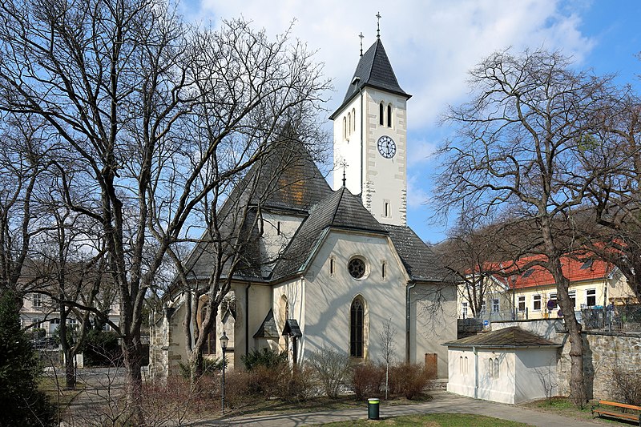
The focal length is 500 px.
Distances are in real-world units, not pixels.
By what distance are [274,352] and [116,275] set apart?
11300mm

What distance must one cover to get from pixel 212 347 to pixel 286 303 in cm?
437

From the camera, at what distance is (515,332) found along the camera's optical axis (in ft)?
69.7

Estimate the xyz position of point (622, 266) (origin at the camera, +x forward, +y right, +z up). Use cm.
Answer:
(1858, 1130, -198)

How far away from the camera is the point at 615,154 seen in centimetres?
1745

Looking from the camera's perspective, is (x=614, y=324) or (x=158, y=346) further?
(x=158, y=346)

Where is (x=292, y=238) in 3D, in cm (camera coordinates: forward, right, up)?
(2856, -163, -143)

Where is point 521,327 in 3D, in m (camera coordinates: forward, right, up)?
(22.81, 9.20, -5.22)

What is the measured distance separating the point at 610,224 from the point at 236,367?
56.5 ft

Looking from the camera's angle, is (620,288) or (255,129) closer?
(255,129)

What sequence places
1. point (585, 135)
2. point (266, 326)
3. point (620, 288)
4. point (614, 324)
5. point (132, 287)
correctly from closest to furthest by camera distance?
point (132, 287) → point (585, 135) → point (614, 324) → point (266, 326) → point (620, 288)

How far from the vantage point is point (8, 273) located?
17734 millimetres

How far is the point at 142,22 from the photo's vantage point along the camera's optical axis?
13719mm

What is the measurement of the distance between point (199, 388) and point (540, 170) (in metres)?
14.7

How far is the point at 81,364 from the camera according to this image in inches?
1480

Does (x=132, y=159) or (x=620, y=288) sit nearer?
(x=132, y=159)

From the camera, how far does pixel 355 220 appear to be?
81.6ft

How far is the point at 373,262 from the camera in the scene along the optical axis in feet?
81.7

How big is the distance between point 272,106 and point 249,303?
11221 millimetres

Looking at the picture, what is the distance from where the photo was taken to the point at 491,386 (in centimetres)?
2070

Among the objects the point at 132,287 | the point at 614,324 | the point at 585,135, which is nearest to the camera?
the point at 132,287

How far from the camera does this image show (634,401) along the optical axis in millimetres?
17094

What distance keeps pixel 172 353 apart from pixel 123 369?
9.23 m
